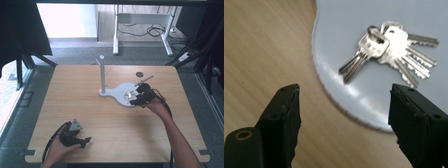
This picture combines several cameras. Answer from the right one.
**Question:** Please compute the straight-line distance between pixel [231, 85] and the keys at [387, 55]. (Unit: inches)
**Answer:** 6.0 in

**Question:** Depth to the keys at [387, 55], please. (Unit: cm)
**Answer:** 17.9 cm

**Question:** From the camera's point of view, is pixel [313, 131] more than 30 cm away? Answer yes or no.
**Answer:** No

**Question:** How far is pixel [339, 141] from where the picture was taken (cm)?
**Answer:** 17.1 cm

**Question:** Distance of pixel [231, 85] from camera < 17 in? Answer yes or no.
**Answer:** Yes

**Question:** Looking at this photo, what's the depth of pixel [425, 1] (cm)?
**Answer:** 19.5 cm

